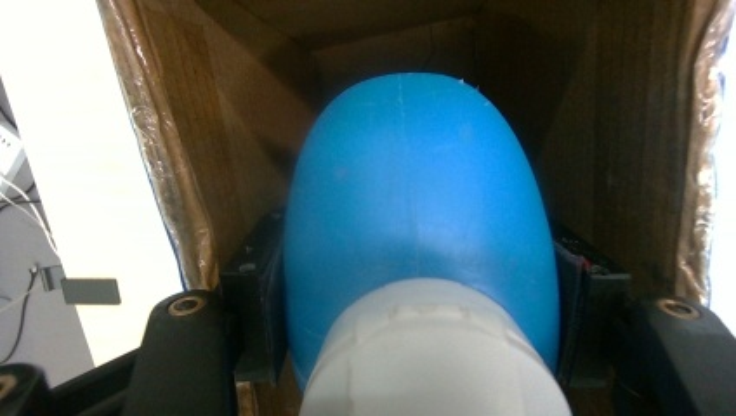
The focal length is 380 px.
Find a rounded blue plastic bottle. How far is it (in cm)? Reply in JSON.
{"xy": [415, 201], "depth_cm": 7.3}
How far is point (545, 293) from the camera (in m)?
0.08
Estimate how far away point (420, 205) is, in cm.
7.3
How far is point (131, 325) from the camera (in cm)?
29.5
